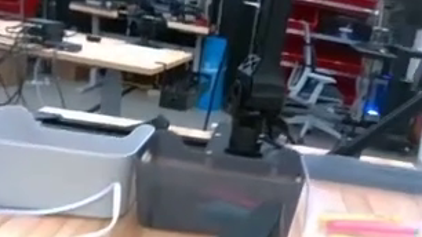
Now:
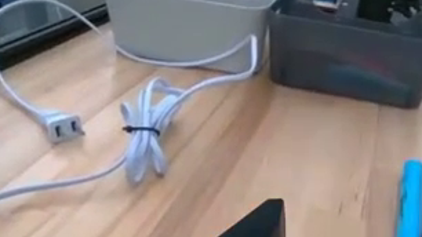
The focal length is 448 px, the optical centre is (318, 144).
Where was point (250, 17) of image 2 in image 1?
[114, 164]
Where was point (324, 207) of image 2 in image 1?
out of view
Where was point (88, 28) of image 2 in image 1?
out of view
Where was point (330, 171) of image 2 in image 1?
out of view
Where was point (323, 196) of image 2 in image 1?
out of view
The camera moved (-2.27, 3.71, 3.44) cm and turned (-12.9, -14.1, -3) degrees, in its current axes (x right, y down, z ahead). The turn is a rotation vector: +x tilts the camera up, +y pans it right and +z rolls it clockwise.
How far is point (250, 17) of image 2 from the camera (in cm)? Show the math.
Same point in image 1: (114, 164)
Lens distortion: small
With the camera's turn undone = (114, 164) rotated by (12.9, 14.1, 3) degrees = (236, 57)
Shift in y = 57 - 17 = 40 px
Pixels from centre = 57 - 144 = -87 px
Depth = (focal length * move down - pixels from centre * move ahead) / shift = (448 * 3.71 - (-87) * 3.44) / 40 = (1662.08 - (-299.28)) / 40 = 1961.36 / 40 = 49.0 cm
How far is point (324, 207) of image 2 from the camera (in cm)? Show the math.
Same point in image 1: out of view, so can't triangulate
Estimated depth ≈ 34.1 cm
